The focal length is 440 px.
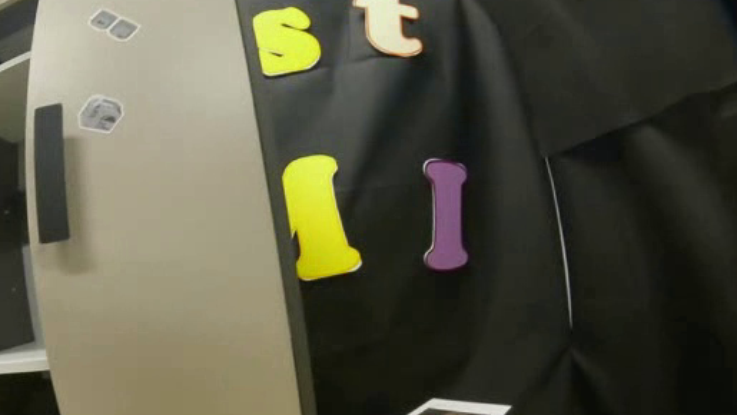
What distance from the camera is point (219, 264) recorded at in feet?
1.153

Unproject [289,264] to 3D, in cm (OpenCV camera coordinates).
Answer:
(-7.0, 5.7, 38.0)

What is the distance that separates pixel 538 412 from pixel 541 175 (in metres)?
0.679

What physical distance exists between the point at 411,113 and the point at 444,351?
62.8 centimetres

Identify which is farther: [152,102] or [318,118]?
[318,118]

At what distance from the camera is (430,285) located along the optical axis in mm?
954

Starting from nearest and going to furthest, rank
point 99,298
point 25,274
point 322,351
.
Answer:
point 99,298 → point 25,274 → point 322,351

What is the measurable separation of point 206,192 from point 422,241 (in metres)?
0.665

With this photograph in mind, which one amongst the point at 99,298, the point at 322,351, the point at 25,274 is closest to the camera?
the point at 99,298

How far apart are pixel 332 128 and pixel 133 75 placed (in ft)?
2.049

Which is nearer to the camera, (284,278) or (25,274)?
(284,278)

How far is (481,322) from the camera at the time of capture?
965 mm

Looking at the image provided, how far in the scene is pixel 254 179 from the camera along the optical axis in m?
0.382

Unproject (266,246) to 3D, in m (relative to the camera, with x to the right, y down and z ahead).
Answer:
(-0.089, 0.039, 0.372)

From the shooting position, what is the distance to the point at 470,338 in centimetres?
95.6

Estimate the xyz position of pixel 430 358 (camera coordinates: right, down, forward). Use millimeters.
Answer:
(152, 375, 930)

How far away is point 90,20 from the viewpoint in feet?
1.158

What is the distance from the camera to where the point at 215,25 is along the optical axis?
0.410 meters

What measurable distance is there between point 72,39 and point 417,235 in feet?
2.601

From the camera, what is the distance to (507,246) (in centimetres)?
99.7

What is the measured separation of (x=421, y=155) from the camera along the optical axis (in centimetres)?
99.9

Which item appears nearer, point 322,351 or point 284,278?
point 284,278

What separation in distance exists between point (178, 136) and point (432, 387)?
842 mm
